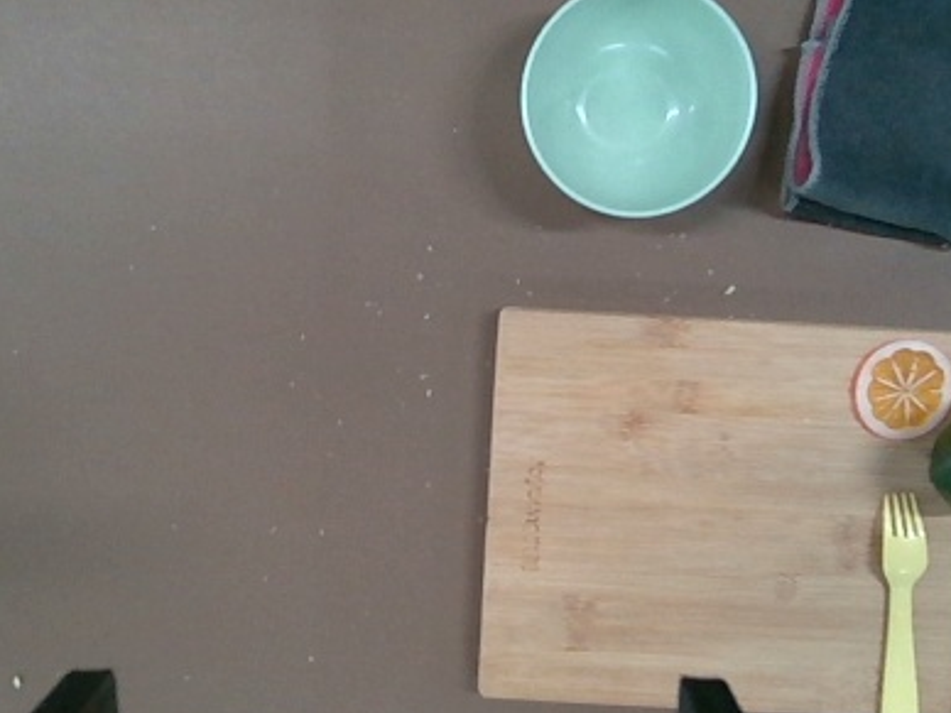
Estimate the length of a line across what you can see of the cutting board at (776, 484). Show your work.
True span ≈ 23.7 cm
Opposite edges: (765, 712), (784, 325)
Span in pixels = √((784 - 765)² + (712 - 325)²) = 387 px
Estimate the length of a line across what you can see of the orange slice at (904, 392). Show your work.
True span ≈ 5.6 cm
Opposite edges: (904, 339), (904, 437)
Span in pixels = 437 - 339 = 98 px
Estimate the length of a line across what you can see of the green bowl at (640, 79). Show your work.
True span ≈ 11.7 cm
Opposite edges: (523, 96), (756, 96)
Span in pixels = 756 - 523 = 233 px
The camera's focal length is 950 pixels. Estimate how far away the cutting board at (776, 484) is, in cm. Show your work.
Distance = focal length × true span / span in pixels = 950 × 23.7 / 387 = 58.2 cm
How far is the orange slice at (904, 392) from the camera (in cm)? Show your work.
Distance = focal length × true span / span in pixels = 950 × 5.6 / 98 = 54.3 cm
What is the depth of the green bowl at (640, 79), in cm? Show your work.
Distance = focal length × true span / span in pixels = 950 × 11.7 / 233 = 47.7 cm
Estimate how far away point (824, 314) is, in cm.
54.7
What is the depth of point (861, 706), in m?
0.573
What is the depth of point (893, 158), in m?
0.510
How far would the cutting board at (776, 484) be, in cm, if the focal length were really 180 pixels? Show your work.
Distance = focal length × true span / span in pixels = 180 × 23.7 / 387 = 11.0 cm
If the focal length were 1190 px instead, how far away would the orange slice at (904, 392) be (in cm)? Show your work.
Distance = focal length × true span / span in pixels = 1190 × 5.6 / 98 = 68.0 cm
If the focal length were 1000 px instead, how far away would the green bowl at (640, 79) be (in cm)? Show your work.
Distance = focal length × true span / span in pixels = 1000 × 11.7 / 233 = 50.2 cm
